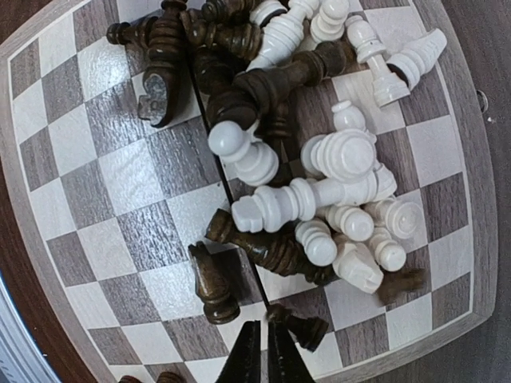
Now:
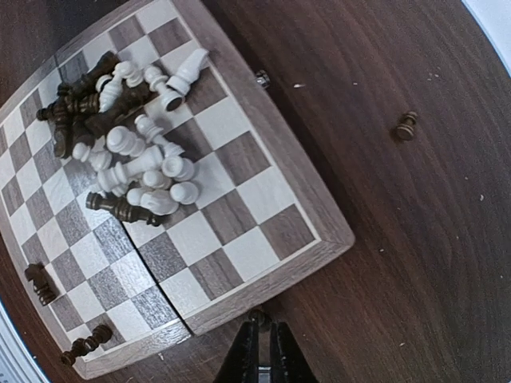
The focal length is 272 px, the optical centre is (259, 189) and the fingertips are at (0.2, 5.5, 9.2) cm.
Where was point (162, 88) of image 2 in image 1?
[382, 66]
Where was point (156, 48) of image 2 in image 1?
out of view
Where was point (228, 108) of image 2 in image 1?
[447, 131]
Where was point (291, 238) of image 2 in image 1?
[452, 308]
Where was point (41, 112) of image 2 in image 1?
[120, 28]
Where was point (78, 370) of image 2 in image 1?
out of view
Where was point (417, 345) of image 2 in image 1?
out of view
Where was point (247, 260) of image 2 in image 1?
[403, 328]
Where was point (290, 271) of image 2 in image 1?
[434, 340]
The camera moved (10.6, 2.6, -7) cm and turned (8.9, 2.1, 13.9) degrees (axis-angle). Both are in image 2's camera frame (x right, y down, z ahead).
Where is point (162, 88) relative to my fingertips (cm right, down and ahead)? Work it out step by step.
In image 1: (382, 66)
Lens distortion: too large to triangulate
Estimated depth ≈ 17.9 cm
Right of the camera ≈ -7.0 cm
Down from the camera ≈ -7.4 cm
From the fingertips = (right, down, depth) - fingertips = (-7.0, -7.4, 17.9) - (0.2, 5.5, 9.2) = (-7.2, -12.9, 8.7) cm
If I closed now, would that point be between the fingertips? no
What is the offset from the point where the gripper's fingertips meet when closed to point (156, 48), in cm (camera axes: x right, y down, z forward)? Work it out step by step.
In image 1: out of view, so can't triangulate
Estimated depth ≈ 19.1 cm
Right of the camera ≈ -8.5 cm
Down from the camera ≈ -11.6 cm
From the fingertips = (right, down, depth) - fingertips = (-8.5, -11.6, 19.1) - (0.2, 5.5, 9.2) = (-8.7, -17.1, 9.9) cm
If I closed now, would that point be between the fingertips? no
